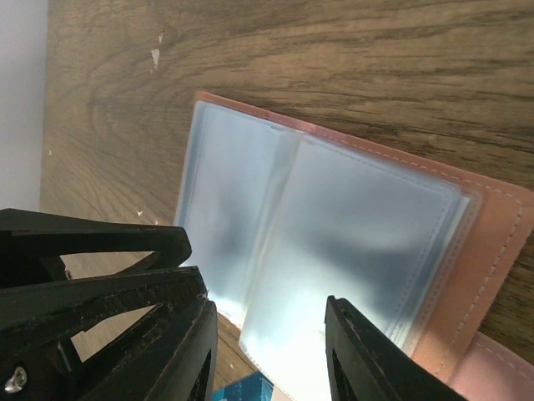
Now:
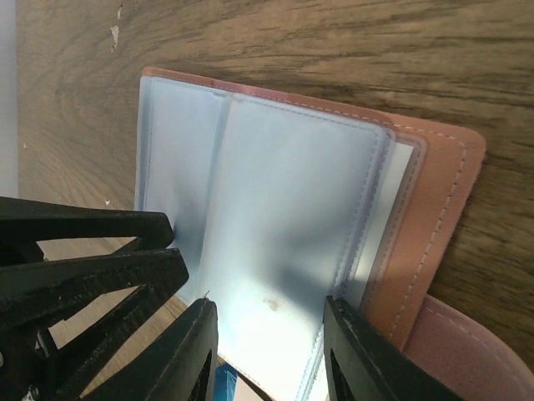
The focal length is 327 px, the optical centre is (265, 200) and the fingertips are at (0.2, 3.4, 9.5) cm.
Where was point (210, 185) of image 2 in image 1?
[261, 212]
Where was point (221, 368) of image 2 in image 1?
[255, 376]
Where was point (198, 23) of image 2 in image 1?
[244, 56]
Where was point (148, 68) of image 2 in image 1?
[201, 92]
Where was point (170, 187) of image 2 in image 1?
[215, 208]
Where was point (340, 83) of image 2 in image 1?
[386, 123]
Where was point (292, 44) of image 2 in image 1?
[339, 84]
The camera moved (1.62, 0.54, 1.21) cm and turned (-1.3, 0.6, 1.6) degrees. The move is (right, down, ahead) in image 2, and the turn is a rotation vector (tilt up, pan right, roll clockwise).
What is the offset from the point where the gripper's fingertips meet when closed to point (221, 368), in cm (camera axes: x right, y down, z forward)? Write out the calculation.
Match in image 1: (255, 376)
Lens distortion: small
Without the rotation = (255, 376) rotated by (1.3, -0.6, -1.6) degrees = (256, 367)
Disparity in x = 256 - 221 = 35 px
Pixels from centre = 256 - 265 = -9 px
Depth = (focal length · move right - pixels from centre · move ahead) / disparity = (327 · 1.62 - (-9) · 1.21) / 35 = (529.74 - (-10.89)) / 35 = 540.63 / 35 = 15.4 cm
Right of the camera = (x - centre x) · depth / focal length = (221 - 265) · 15.4 / 327 = -2.1 cm
Down from the camera = (y - centre y) · depth / focal length = (368 - 200) · 15.4 / 327 = 7.9 cm
Offset = (right, down, depth) - fingertips = (-2.1, 7.9, 15.4) - (0.2, 3.4, 9.5) = (-2.3, 4.5, 5.9) cm
Would the fingertips close on that exact spot? no
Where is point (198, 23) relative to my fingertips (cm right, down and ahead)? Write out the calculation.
Match in image 1: (244, 56)
Lens distortion: small
Without the rotation = (244, 56) rotated by (1.3, -0.6, -1.6) degrees = (236, 48)
Disparity in x = 236 - 198 = 38 px
Pixels from centre = 236 - 265 = -29 px
Depth = (focal length · move right - pixels from centre · move ahead) / disparity = (327 · 1.62 - (-29) · 1.21) / 38 = (529.74 - (-35.09)) / 38 = 564.83 / 38 = 14.9 cm
Right of the camera = (x - centre x) · depth / focal length = (198 - 265) · 14.9 / 327 = -3.1 cm
Down from the camera = (y - centre y) · depth / focal length = (23 - 200) · 14.9 / 327 = -8.1 cm
Offset = (right, down, depth) - fingertips = (-3.1, -8.1, 14.9) - (0.2, 3.4, 9.5) = (-3.3, -11.5, 5.4) cm
Would the fingertips close on that exact spot? no
